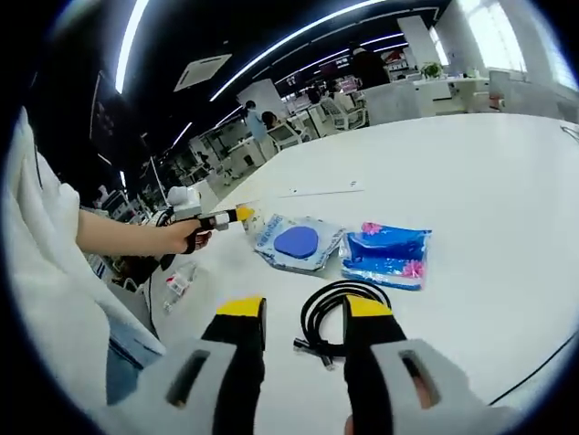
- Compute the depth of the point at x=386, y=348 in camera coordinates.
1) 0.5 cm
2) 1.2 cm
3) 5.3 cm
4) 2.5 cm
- 3)
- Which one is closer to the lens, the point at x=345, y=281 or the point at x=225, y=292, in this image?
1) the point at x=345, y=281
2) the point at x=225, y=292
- 1)
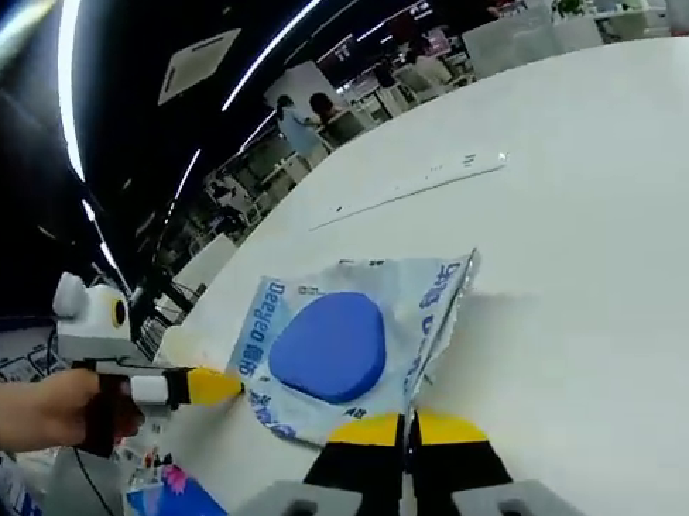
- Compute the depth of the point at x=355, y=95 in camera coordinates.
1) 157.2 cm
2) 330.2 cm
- 2)
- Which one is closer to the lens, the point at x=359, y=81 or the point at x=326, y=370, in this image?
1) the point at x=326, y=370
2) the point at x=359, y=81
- 1)
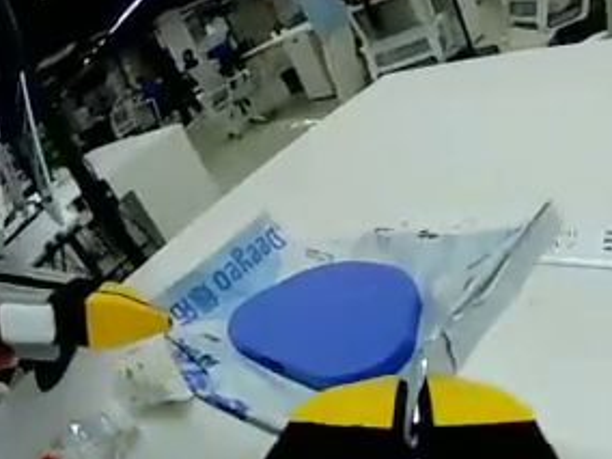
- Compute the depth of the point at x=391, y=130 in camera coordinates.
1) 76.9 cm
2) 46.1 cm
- 1)
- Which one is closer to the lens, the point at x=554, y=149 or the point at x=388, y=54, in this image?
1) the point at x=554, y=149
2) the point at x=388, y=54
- 1)
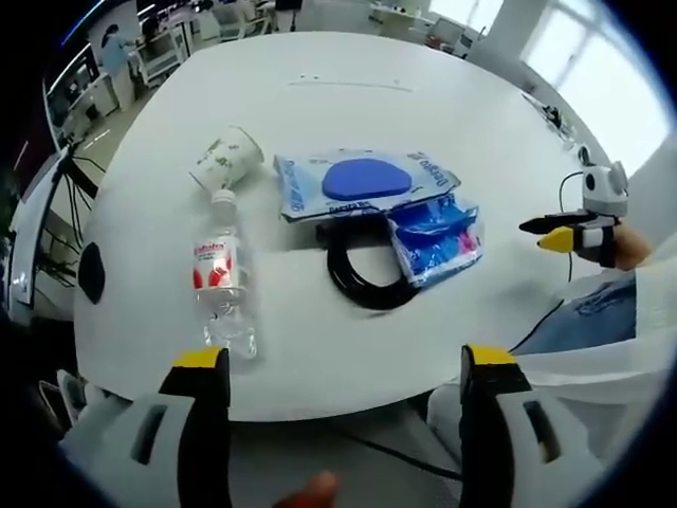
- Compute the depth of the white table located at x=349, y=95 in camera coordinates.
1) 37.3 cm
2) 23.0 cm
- 1)
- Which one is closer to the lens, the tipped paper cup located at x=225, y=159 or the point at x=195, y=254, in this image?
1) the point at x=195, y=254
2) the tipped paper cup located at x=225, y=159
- 1)
